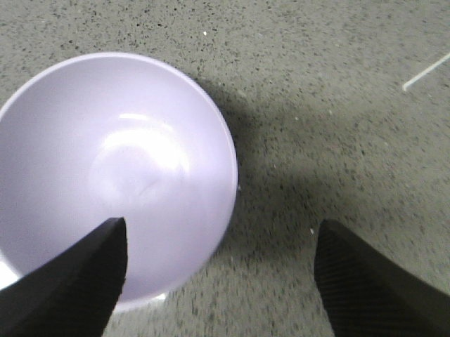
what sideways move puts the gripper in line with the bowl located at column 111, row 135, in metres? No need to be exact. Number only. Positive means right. -0.07
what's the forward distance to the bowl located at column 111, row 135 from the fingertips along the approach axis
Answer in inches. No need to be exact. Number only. 5
